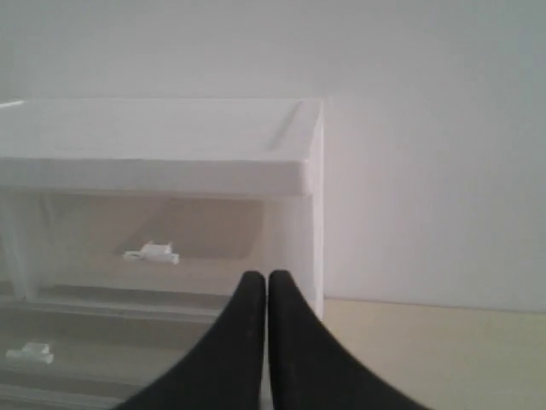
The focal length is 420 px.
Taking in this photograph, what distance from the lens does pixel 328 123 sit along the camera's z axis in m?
0.44

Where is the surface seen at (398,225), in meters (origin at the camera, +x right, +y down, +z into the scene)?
(0.141, 0.043, 0.468)

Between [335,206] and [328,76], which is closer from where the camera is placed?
[328,76]

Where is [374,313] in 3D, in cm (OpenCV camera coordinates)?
(11.9, 14.6, 48.7)

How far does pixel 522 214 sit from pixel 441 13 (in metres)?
0.22

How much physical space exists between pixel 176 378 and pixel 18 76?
535 mm

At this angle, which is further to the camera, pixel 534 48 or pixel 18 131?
pixel 534 48

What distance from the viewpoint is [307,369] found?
71 mm

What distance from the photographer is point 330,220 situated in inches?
18.91

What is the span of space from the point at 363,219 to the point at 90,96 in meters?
0.34

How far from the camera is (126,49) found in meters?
0.46

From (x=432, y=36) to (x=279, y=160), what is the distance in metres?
0.28

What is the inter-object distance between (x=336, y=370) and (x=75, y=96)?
19.76 inches

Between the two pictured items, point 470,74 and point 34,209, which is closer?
point 34,209

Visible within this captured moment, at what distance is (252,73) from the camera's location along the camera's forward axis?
0.44 meters

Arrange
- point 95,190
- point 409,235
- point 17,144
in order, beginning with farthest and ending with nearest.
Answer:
point 409,235
point 17,144
point 95,190

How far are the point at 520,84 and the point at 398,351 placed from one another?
285mm

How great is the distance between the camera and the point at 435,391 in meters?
0.38

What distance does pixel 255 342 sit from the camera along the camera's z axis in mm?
80

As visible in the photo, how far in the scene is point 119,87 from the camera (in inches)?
18.76

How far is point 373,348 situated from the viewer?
431 millimetres

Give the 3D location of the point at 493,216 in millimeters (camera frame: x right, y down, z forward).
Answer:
(234, 31, 447)

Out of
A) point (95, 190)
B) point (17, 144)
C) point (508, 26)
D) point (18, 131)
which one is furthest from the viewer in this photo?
point (508, 26)
